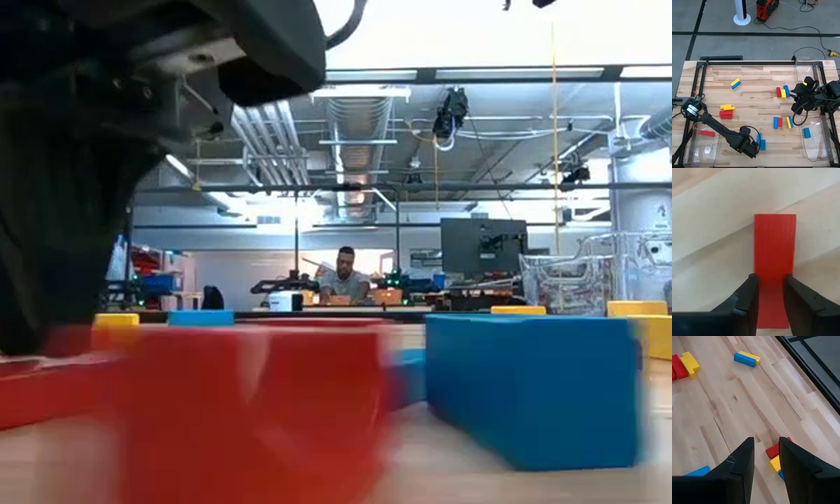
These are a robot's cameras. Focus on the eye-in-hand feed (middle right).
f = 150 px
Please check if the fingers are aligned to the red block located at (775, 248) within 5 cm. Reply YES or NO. YES
